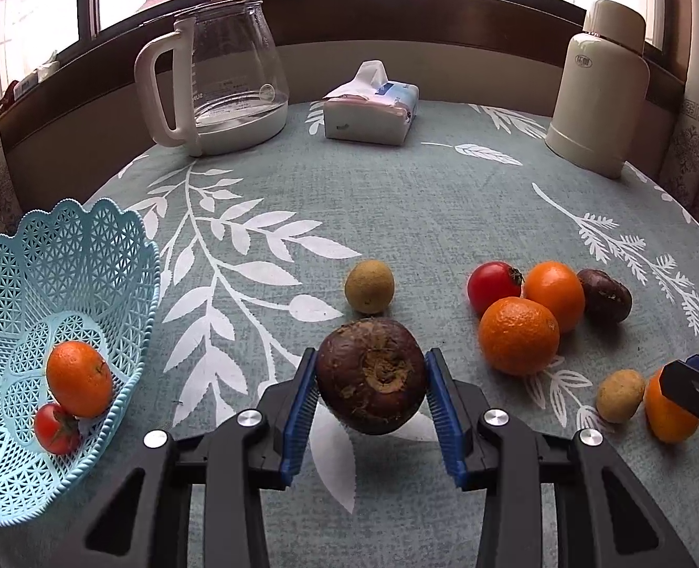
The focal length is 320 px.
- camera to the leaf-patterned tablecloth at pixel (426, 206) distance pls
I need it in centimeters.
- 23.8 cm
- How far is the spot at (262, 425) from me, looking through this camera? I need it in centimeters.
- 7.7 cm
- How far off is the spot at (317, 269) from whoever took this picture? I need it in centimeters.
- 19.6 cm
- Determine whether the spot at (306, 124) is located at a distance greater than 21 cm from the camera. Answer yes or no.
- yes
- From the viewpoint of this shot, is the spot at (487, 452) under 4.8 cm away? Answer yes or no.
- no
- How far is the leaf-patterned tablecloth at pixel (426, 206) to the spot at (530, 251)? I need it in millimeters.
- 86 mm
